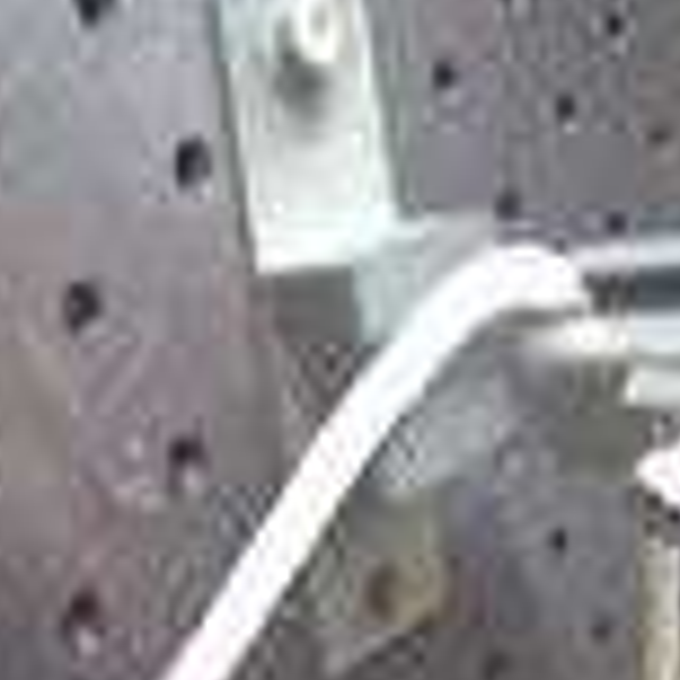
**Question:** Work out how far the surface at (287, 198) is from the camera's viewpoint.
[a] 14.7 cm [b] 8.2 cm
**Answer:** a

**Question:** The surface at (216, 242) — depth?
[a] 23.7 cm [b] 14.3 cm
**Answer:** b

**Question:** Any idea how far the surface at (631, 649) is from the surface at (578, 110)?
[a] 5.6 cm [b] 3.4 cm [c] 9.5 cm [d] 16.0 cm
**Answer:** c

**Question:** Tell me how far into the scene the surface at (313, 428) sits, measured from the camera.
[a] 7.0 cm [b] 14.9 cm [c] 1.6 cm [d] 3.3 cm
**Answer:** b

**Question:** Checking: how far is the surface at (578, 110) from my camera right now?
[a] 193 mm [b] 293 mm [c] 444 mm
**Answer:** a

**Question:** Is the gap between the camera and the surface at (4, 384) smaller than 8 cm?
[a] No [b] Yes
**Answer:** a

